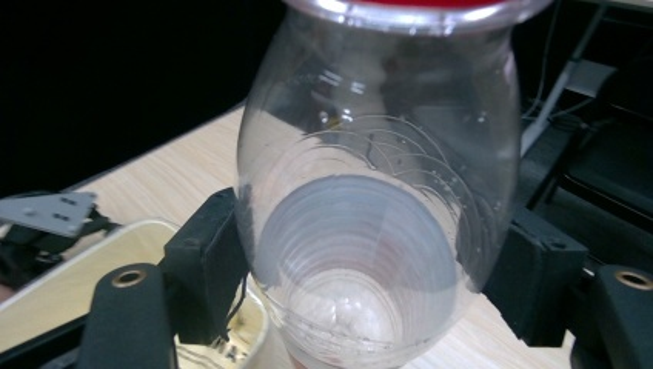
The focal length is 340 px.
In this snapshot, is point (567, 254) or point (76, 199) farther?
point (76, 199)

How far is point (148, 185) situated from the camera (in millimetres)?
521

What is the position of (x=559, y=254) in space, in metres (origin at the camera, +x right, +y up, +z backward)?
(0.048, -0.015, -0.069)

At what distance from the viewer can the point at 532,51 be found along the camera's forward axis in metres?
1.831

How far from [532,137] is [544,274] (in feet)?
6.193

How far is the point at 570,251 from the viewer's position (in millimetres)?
69

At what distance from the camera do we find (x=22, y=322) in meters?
0.239

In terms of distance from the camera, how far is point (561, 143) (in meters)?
1.684

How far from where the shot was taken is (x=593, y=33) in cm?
143.1

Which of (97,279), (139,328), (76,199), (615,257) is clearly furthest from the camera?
(615,257)

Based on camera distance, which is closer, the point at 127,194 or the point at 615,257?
the point at 127,194

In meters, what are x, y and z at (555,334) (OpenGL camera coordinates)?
(0.051, -0.034, -0.074)

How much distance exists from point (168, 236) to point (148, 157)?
339 mm

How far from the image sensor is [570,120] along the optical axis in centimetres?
179.5

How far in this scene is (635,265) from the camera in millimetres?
1194

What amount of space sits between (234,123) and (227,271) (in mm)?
609

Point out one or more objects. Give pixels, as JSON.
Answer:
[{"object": "bottle", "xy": [370, 231]}]

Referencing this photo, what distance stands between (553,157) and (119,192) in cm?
178.9
